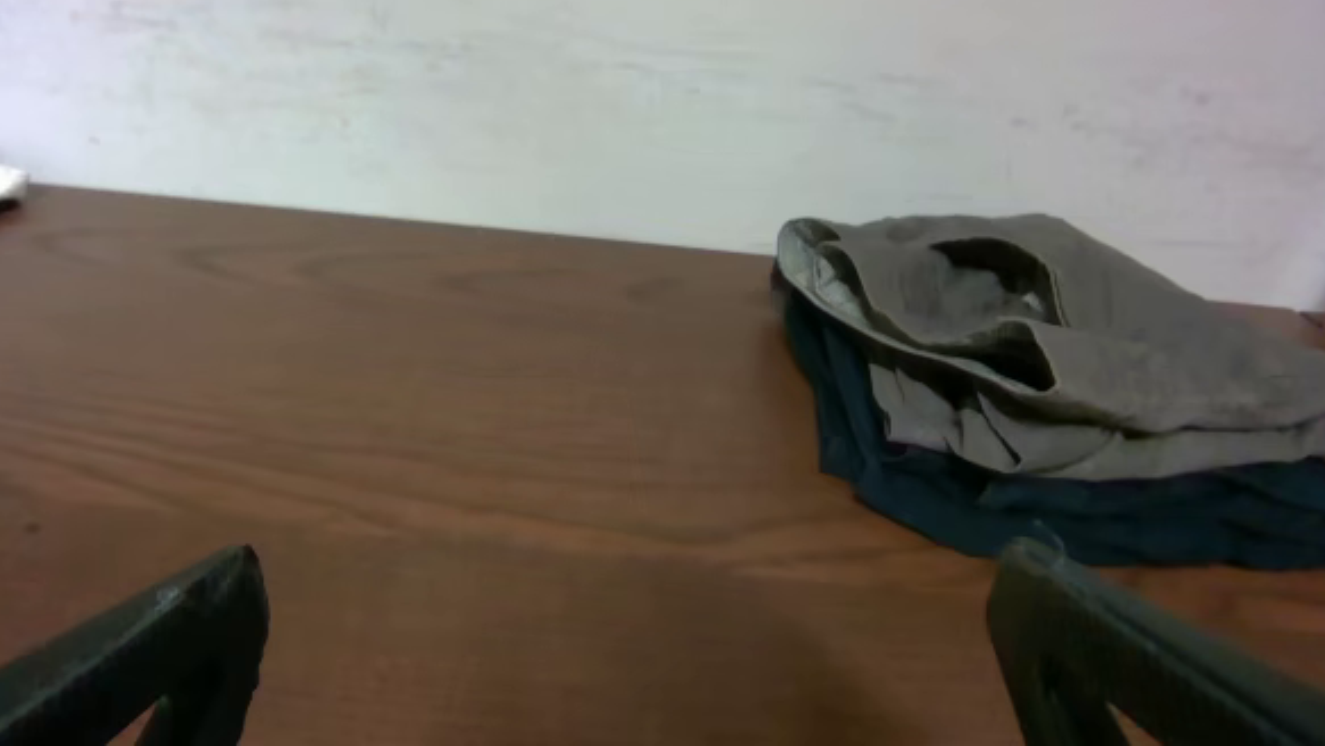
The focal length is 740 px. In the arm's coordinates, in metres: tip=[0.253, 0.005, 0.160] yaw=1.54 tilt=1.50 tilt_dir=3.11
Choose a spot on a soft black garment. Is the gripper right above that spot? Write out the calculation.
Soft black garment: at (1260, 517)
Spot straight below the gripper: below the image
Gap right in the image ≈ 0.299 m
Gap up in the image ≈ 0.191 m
Image right, in the arm's axes = (cos(yaw), sin(yaw)) = (cos(1.54), sin(1.54)) = (0.031, 1.000)
Image up, in the arm's axes = (-sin(yaw), cos(yaw)) = (-1.000, 0.031)
Move = gap right × image right + gap up × image up = 0.299 × (0.031, 1.000) + 0.191 × (-1.000, 0.031) = (-0.182, 0.305) m
Goal = tip + move = (0.253, 0.005) + (-0.182, 0.305) = (0.071, 0.310) m
Length of the move = √((-0.182)² + 0.305²) = 0.355 m
Lined up (within 0.02 m)? 0.355 ≥ 0.02, so no
